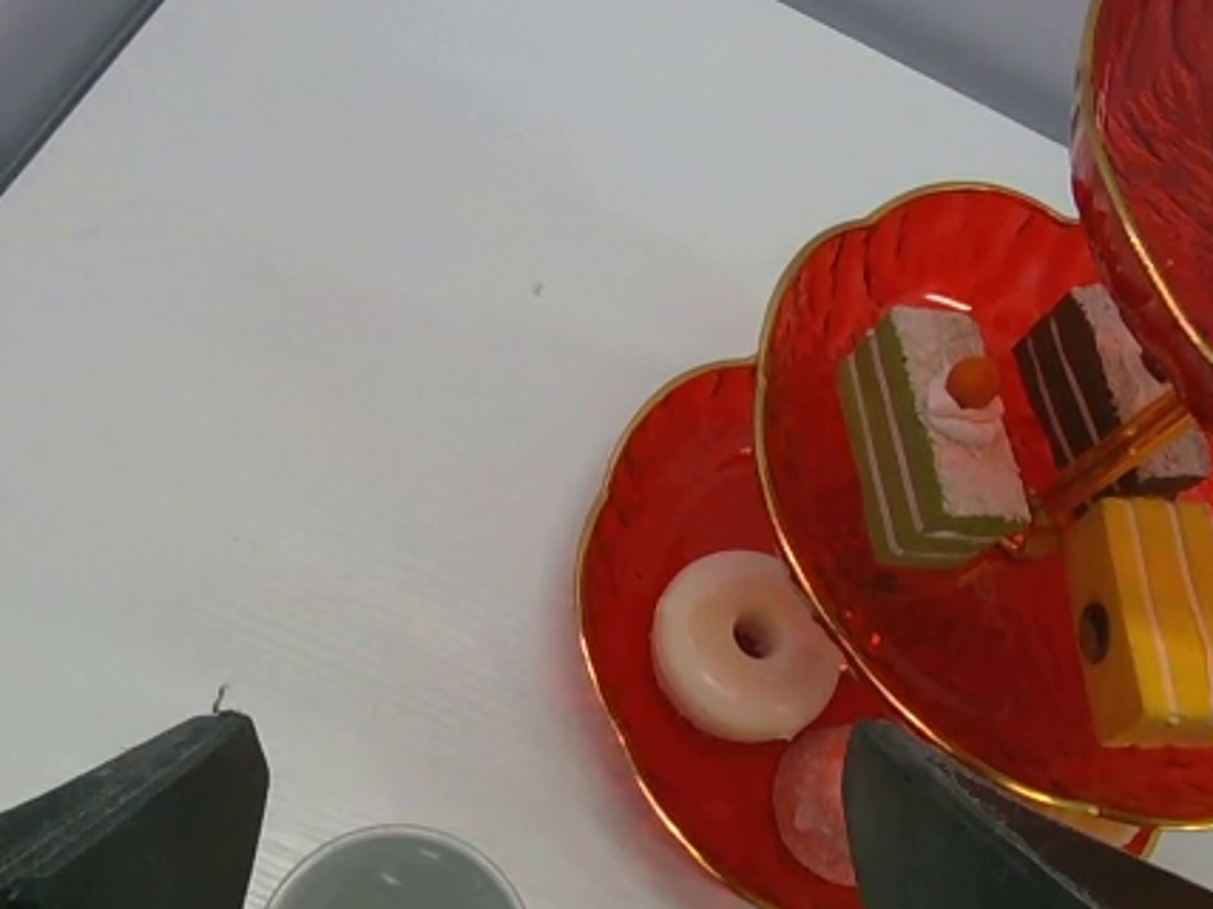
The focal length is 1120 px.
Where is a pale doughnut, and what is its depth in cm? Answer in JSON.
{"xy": [748, 663], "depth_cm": 38.2}
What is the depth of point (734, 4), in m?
0.558
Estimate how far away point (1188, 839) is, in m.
0.440
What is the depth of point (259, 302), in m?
0.419
